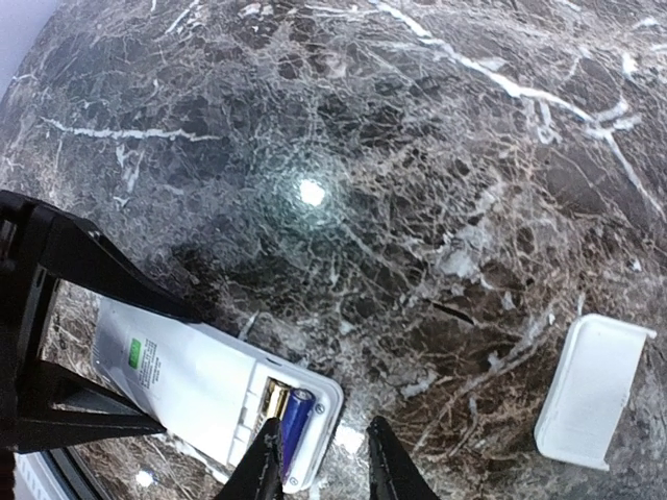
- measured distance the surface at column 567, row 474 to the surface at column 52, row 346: 12.8 inches
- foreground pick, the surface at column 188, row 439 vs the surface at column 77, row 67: the surface at column 188, row 439
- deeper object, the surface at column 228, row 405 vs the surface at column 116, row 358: the surface at column 116, row 358
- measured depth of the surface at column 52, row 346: 8.3 inches
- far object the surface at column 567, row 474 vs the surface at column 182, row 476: the surface at column 182, row 476
